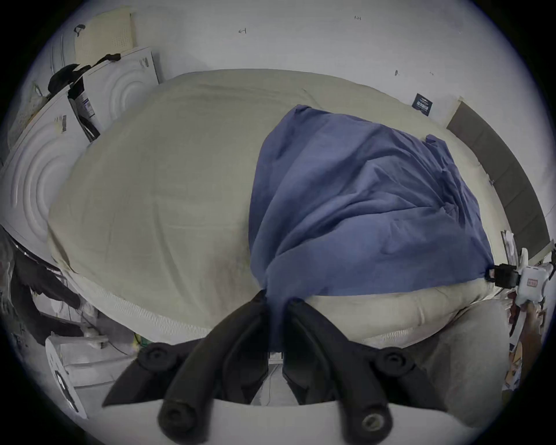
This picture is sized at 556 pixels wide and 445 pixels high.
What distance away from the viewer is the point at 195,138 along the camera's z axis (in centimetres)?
25.6

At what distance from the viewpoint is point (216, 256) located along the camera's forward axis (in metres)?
0.171

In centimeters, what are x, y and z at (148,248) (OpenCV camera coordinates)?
(-16.4, 3.2, 16.5)

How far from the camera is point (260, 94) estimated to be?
1.194 feet

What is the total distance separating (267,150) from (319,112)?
0.147 m

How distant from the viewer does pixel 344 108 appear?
14.26 inches

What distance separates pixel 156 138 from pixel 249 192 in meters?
0.281

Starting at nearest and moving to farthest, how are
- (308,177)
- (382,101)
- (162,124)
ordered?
(308,177) < (162,124) < (382,101)

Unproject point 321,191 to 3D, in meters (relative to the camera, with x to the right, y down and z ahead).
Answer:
(0.052, -0.039, 0.194)

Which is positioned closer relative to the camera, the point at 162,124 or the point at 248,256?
the point at 248,256

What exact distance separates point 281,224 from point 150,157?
0.286m

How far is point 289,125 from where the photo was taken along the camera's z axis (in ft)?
0.830

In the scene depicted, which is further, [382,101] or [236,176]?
[382,101]

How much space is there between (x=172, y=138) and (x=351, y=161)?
13.34 inches

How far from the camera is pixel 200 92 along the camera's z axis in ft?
1.277

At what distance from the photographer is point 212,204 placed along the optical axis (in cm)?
19.5

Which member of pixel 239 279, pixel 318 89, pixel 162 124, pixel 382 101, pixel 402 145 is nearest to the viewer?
pixel 239 279

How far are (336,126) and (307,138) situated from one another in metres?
0.065

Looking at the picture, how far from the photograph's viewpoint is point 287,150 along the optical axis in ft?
0.777

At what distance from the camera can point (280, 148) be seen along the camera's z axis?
0.236m

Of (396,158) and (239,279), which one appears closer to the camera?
(239,279)

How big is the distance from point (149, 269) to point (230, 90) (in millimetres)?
526

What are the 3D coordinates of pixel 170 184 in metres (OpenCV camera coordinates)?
(-0.160, -0.057, 0.207)
